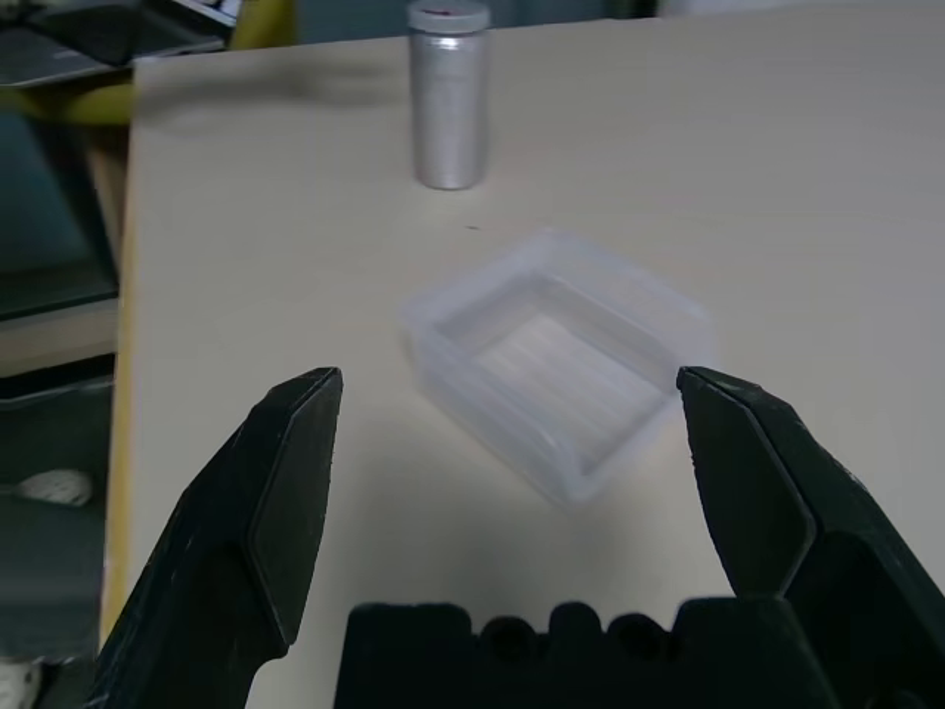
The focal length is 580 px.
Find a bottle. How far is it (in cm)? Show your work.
Pixel: (448, 28)
Edge pixels: (412, 94), (485, 94)
Size in the image = 485 - 412 = 73 px
Actual size: about 5.2 cm
Distance = focal length * actual size / size in the image = 580 * 5.2 / 73 = 41.3 cm
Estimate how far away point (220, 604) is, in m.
0.074
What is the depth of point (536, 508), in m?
0.235
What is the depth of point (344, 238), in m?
0.405
